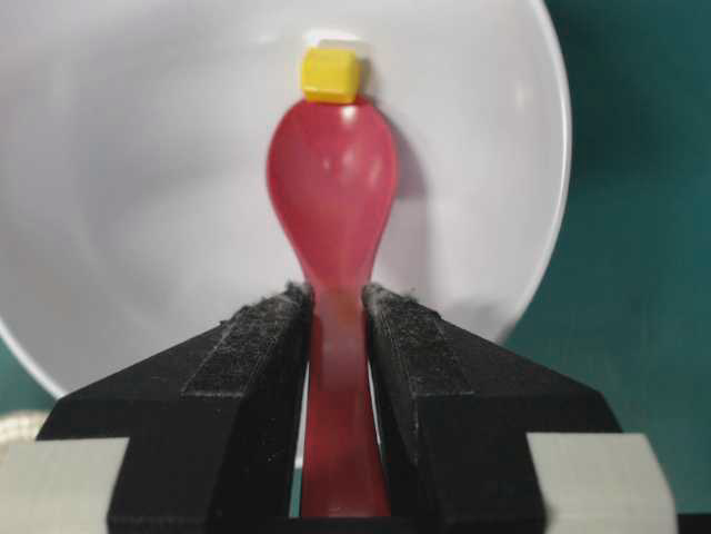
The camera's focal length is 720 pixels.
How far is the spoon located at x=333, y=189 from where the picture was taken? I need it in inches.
It's 7.9 in away.
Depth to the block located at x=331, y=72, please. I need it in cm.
The depth is 20.6 cm.
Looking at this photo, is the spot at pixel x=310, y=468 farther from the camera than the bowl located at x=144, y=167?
No
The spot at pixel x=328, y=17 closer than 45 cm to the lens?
Yes
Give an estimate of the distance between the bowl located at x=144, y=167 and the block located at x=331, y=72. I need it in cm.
~6.4 cm
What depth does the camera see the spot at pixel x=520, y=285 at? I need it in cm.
The spot at pixel x=520, y=285 sits about 16.5 cm away.
